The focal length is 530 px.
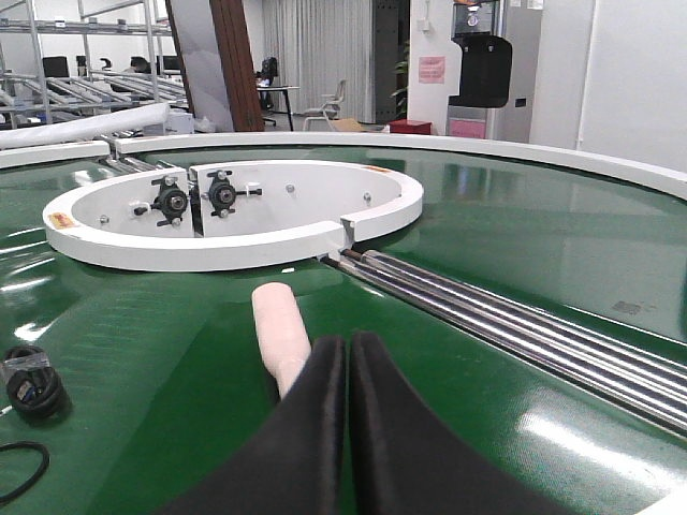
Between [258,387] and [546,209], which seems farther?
[546,209]

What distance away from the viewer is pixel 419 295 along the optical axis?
0.610 metres

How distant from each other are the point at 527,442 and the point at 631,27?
3403mm

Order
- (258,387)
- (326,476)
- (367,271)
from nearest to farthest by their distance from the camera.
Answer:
(326,476) → (258,387) → (367,271)

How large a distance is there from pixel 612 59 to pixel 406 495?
369.3 centimetres

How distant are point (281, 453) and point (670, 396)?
44.8 cm

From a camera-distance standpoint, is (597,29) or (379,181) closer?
(379,181)

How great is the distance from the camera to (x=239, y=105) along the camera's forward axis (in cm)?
208.4

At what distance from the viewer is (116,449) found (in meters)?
0.376

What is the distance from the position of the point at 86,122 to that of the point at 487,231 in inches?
62.82

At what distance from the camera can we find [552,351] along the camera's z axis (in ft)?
1.619

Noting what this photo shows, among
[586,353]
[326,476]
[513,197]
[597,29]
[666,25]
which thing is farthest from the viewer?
[597,29]

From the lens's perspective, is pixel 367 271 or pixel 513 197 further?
pixel 513 197

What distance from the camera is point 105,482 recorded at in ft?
1.137

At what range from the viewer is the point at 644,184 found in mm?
1109

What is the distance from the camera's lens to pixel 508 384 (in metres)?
0.443

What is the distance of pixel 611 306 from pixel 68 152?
139.5 cm

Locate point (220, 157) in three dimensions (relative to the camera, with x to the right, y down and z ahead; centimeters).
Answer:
(-35.0, -24.0, 152.0)

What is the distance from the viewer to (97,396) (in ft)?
1.429

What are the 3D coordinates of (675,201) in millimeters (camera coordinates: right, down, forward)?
(615, -74, 990)

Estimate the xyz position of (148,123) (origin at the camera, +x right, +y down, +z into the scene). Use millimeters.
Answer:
(-710, -428, 1951)

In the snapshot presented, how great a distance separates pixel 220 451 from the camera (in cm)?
37.2

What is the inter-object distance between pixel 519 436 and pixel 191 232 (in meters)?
0.910
